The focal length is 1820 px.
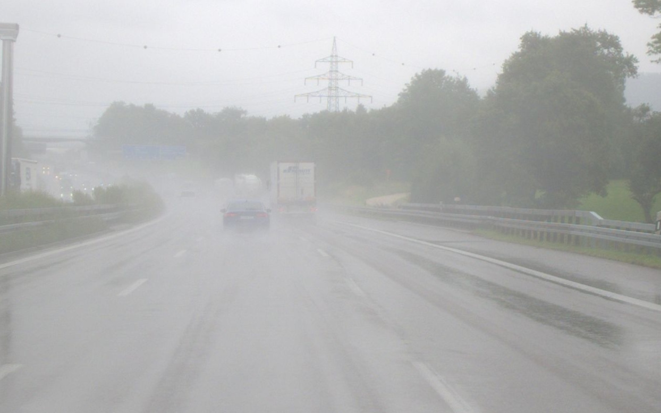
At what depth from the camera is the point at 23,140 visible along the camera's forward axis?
6611 cm

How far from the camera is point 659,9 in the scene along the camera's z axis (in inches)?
2857

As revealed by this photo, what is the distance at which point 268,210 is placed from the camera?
6685cm

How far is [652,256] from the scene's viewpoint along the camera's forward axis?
43.5 metres

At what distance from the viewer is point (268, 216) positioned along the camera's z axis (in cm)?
6696

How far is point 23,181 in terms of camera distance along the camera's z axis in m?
66.2

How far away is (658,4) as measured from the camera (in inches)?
2866

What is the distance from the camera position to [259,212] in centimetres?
6694
